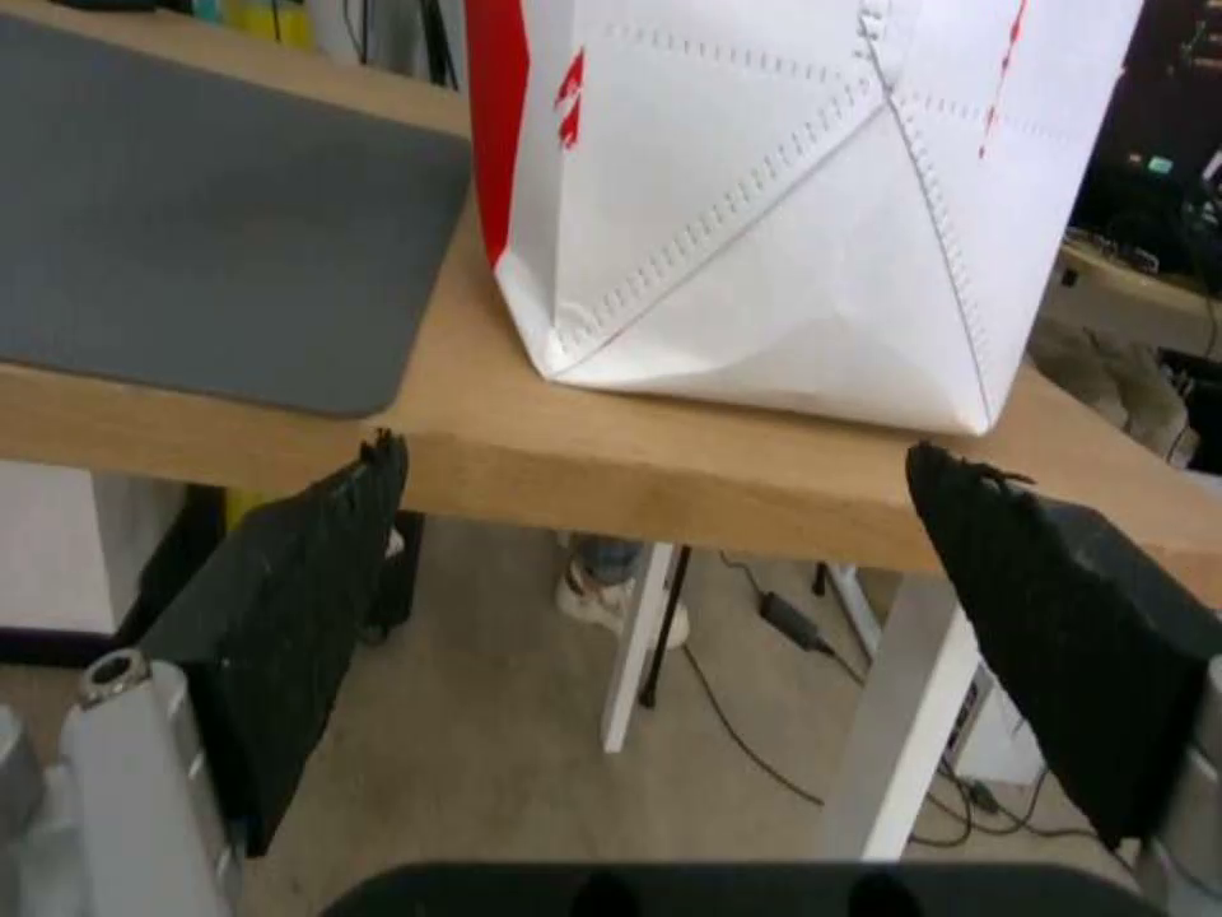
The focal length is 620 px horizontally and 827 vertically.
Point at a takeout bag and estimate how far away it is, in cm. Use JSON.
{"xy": [796, 205], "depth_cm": 20.5}
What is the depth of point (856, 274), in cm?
21.4
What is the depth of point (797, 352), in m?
0.220
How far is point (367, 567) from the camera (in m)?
0.107
